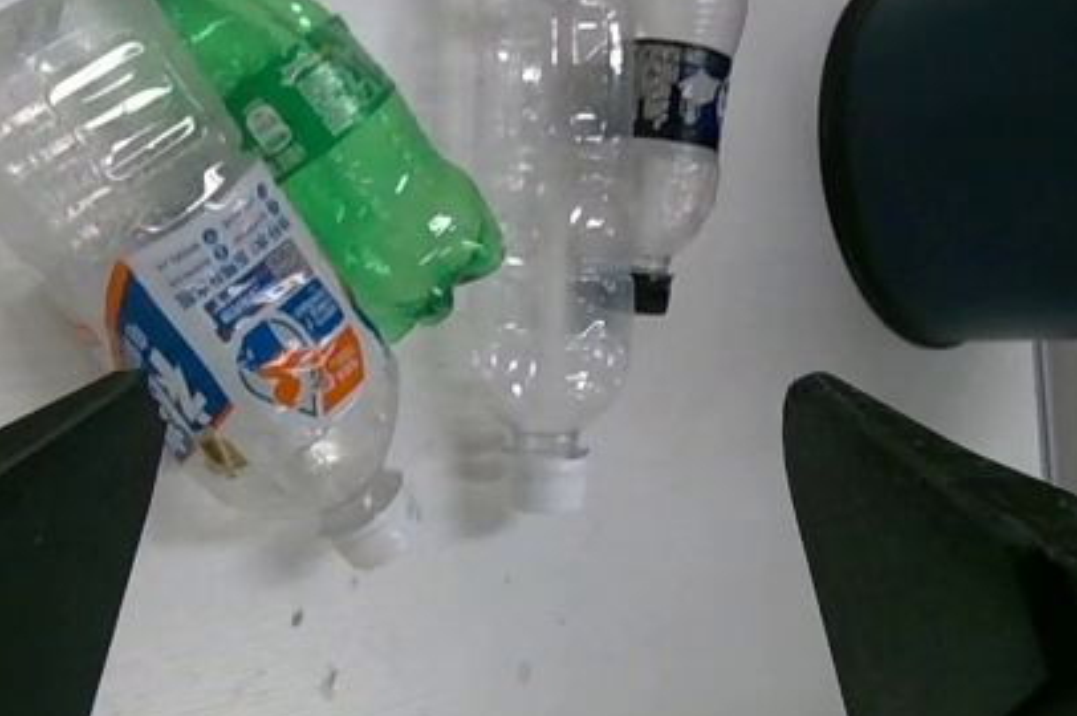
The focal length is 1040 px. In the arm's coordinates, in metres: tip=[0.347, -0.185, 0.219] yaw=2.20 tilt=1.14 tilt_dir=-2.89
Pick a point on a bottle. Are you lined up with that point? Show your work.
Bottle: at (67, 107)
Going straight down, the gripper lands at: (57, 397)
Error right in the image ≈ -0.017 m
Error up in the image ≈ 0.073 m
Image right, in the arm's axes = (cos(yaw), sin(yaw)) = (cos(2.20), sin(2.20)) = (-0.589, 0.808)
Image up, in the arm's axes = (-sin(yaw), cos(yaw)) = (-0.808, -0.589)
Move = error right × image right + error up × image up = -0.017 × (-0.589, 0.808) + 0.073 × (-0.808, -0.589) = (-0.049, -0.057) m
Goal = tip + move = (0.347, -0.185) + (-0.049, -0.057) = (0.298, -0.242) m
Length of the move = √((-0.049)² + (-0.057)²) = 0.075 m
Lined up (within 0.02 m)? 0.075 ≥ 0.02, so no
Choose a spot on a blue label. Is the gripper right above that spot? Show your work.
Blue label: at (680, 78)
Going straight down, the gripper lands at: (57, 397)
Error right in the image ≈ 0.216 m
Error up in the image ≈ 0.127 m
Image right, in the arm's axes = (cos(yaw), sin(yaw)) = (cos(2.20), sin(2.20)) = (-0.589, 0.808)
Image up, in the arm's axes = (-sin(yaw), cos(yaw)) = (-0.808, -0.589)
Move = error right × image right + error up × image up = 0.216 × (-0.589, 0.808) + 0.127 × (-0.808, -0.589) = (-0.230, 0.100) m
Goal = tip + move = (0.347, -0.185) + (-0.230, 0.100) = (0.117, -0.085) m
Length of the move = √((-0.230)² + 0.100²) = 0.251 m
Lined up (within 0.02 m)? 0.251 ≥ 0.02, so no
